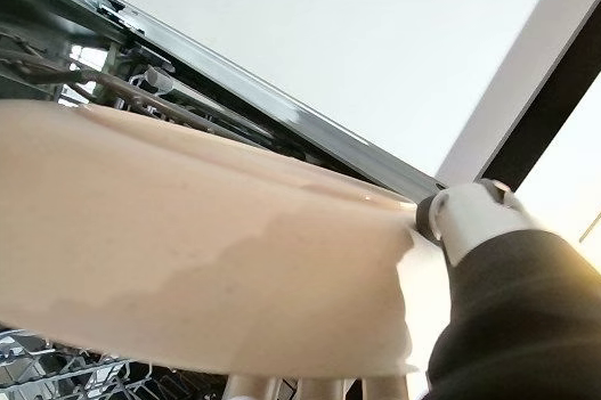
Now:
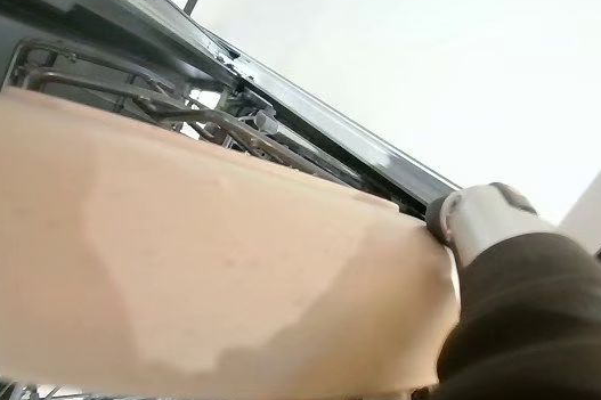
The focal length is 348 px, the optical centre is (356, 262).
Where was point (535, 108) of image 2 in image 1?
[415, 61]
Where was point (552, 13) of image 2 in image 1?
out of view
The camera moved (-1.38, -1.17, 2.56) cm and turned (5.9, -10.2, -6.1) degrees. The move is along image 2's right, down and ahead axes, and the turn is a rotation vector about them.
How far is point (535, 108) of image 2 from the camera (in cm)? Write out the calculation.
In image 1: (415, 61)
Lens distortion: small
Without the rotation = (415, 61) rotated by (-5.9, 10.2, 6.1) degrees = (496, 108)
Disparity in x = 496 - 535 = -39 px
Pixels from centre = 496 - 356 = 140 px
Depth = (focal length · move right - pixels from centre · move ahead) / disparity = (348 · (-1.38) - 140 · 2.56) / (-39) = (-480.24 - 358.4) / (-39) = -838.64 / (-39) = 21.5 cm
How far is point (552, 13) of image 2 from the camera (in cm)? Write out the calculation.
In image 1: out of view, so can't triangulate
Depth by eye ≈ 21.6 cm
